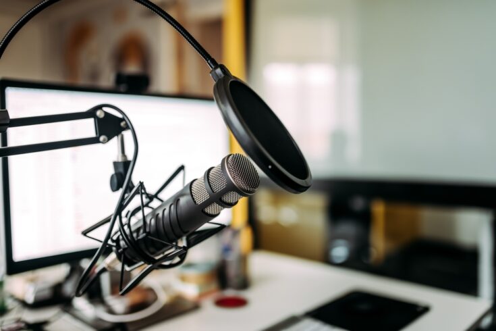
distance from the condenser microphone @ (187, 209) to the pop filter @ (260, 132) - 151 millimeters
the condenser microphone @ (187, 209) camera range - 788 millimeters
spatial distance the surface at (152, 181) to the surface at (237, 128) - 451 millimeters
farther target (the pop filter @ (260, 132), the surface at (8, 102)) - the surface at (8, 102)
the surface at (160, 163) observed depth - 1099 millimeters
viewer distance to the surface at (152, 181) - 1089 millimeters
